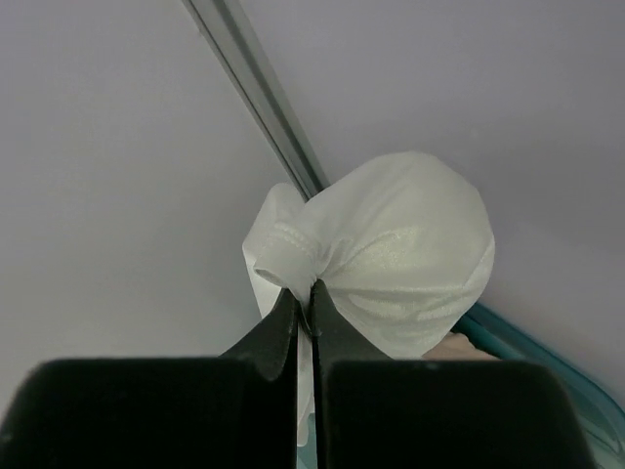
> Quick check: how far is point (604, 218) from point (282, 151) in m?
~0.30 m.
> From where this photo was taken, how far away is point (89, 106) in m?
~0.28 m.
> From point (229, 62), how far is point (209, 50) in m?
~0.02 m.
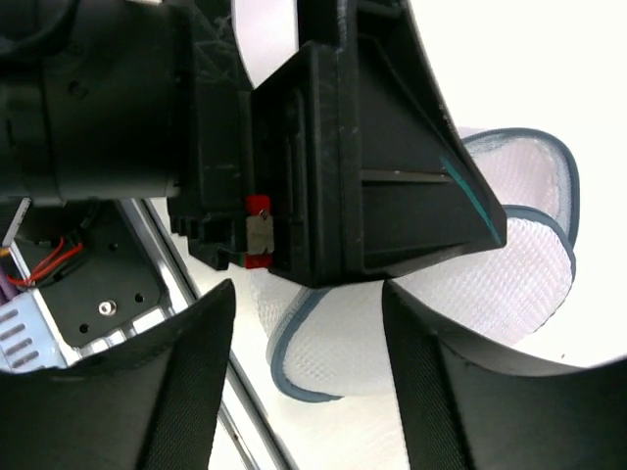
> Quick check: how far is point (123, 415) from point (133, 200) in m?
~0.24 m.
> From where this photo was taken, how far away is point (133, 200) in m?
~0.27 m.
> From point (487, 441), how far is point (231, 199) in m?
~0.07 m.
